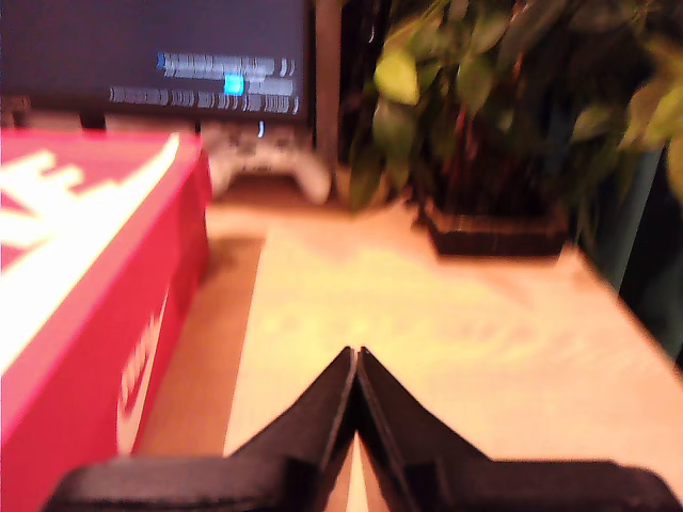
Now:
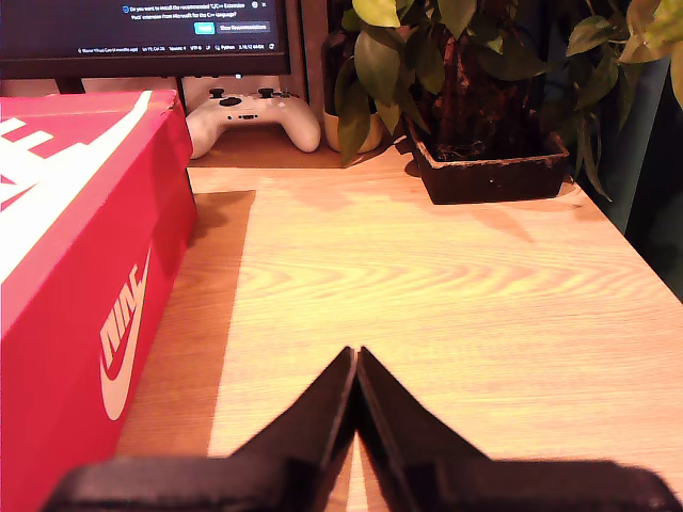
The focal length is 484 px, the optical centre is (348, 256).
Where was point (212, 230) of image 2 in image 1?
[223, 274]
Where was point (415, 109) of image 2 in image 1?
[426, 172]
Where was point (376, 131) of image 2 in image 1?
[384, 189]
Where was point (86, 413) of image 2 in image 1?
[103, 451]
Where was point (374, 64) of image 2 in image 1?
[390, 131]
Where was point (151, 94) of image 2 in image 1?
[179, 142]
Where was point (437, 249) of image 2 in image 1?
[441, 307]
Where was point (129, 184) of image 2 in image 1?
[160, 228]
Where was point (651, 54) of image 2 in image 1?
[648, 147]
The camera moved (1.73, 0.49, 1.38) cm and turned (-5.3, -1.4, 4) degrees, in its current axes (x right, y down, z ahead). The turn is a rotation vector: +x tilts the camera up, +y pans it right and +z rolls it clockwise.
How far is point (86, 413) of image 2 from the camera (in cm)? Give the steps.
In image 1: (103, 451)
Lens distortion: small
With the camera's turn undone = (103, 451) rotated by (5.3, 1.4, -4) degrees = (137, 414)
Parallax in x = 137 - 86 = 51 px
Pixels from centre = 137 - 348 = -211 px
Depth = (focal length * move right - pixels from centre * move ahead) / parallax = (484 * 1.73 - (-211) * 1.38) / 51 = (837.32 - (-291.18)) / 51 = 1128.5 / 51 = 22.1 cm
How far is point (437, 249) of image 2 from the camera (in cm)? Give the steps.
In image 1: (441, 307)
Lens distortion: small
With the camera's turn undone = (441, 307) rotated by (5.3, 1.4, -4) degrees = (455, 255)
Parallax in x = 455 - 437 = 18 px
Pixels from centre = 455 - 348 = 107 px
Depth = (focal length * move right - pixels from centre * move ahead) / parallax = (484 * 1.73 - 107 * 1.38) / 18 = (837.32 - 147.66) / 18 = 689.66 / 18 = 38.3 cm
